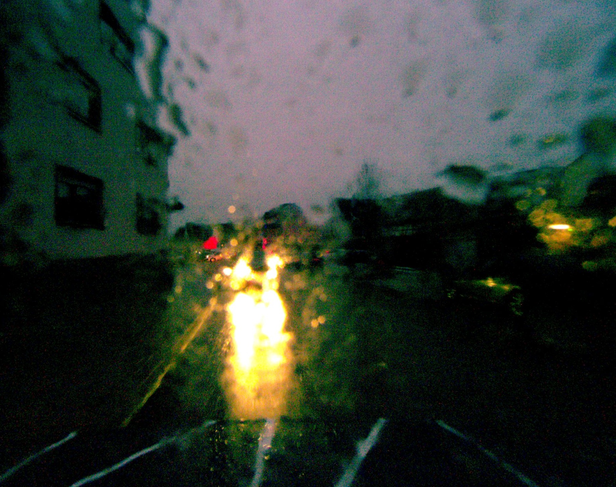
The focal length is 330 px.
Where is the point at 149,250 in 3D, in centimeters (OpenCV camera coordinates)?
(-608, 26, 1198)

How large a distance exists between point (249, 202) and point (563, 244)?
36.7 meters

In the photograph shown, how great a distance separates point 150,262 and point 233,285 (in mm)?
5388

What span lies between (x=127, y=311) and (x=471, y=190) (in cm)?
6860

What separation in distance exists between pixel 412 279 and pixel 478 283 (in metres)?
9.34

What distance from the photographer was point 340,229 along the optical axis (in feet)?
247

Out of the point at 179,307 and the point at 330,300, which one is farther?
the point at 330,300

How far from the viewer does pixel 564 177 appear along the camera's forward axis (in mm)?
26166

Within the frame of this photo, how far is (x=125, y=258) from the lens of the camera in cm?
1018

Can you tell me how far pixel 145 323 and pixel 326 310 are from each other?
471cm

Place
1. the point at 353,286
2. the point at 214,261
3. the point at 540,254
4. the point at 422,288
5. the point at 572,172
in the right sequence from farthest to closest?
1. the point at 214,261
2. the point at 572,172
3. the point at 353,286
4. the point at 422,288
5. the point at 540,254

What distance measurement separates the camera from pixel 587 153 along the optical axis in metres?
24.7

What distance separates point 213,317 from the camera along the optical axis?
8409 mm

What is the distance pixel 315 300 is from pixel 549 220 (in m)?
9.01

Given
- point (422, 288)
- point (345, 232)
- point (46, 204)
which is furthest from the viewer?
point (345, 232)

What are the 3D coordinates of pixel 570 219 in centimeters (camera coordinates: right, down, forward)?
(940, -84, 1317)

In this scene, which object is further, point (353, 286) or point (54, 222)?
point (353, 286)

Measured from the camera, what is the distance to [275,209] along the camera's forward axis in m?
78.9

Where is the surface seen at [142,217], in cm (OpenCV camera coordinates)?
(-627, -100, 1189)

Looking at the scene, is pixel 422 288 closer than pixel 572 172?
Yes

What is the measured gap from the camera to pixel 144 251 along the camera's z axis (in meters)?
11.6

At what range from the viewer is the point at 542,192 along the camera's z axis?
136ft

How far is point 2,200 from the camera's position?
5.79 m
